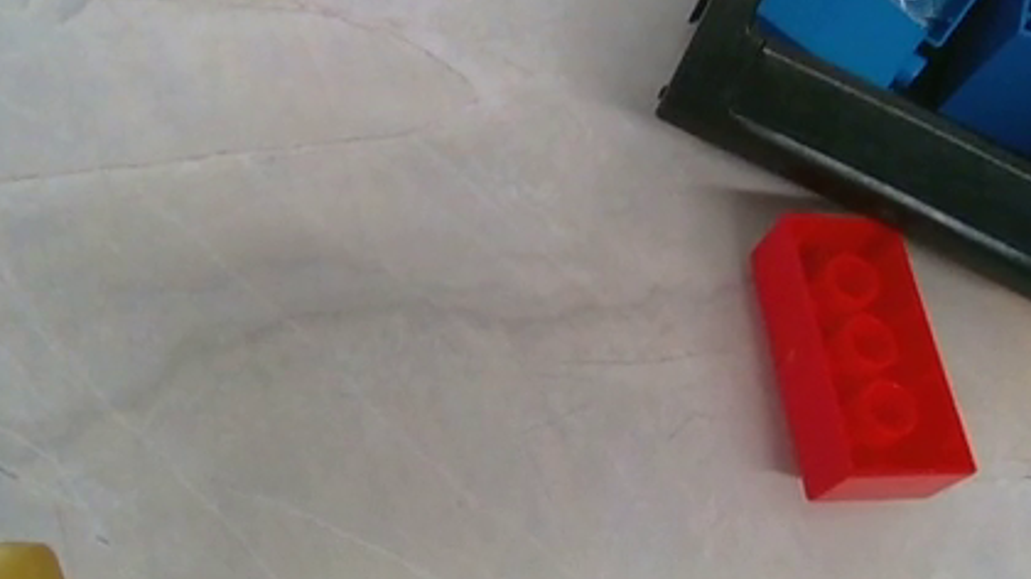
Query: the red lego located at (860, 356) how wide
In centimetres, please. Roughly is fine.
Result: 4 centimetres.
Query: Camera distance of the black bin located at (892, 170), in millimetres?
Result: 226 millimetres.
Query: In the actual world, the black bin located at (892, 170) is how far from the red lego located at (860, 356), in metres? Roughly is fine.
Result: 0.05 metres.
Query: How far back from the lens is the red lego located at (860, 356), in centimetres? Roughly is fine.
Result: 21 centimetres.
